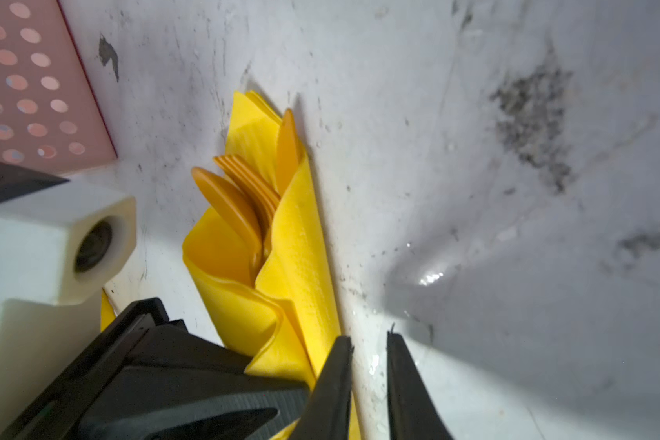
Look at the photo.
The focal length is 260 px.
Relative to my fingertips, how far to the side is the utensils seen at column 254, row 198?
Best guess: 1.9 inches left.
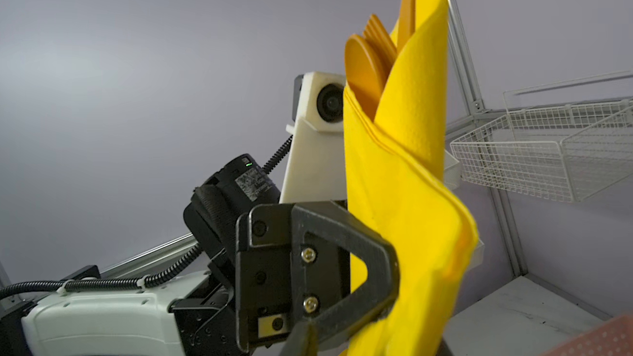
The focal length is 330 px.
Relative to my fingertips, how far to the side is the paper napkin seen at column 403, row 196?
Best guess: 0.6 inches right.
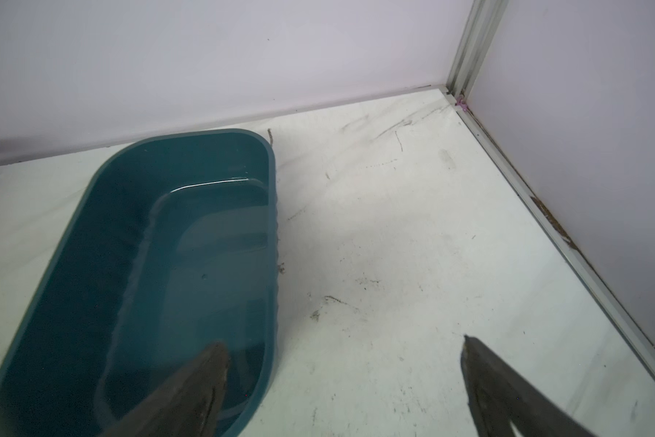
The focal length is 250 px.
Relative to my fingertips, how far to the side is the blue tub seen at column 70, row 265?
Best guess: 8.1 inches left.
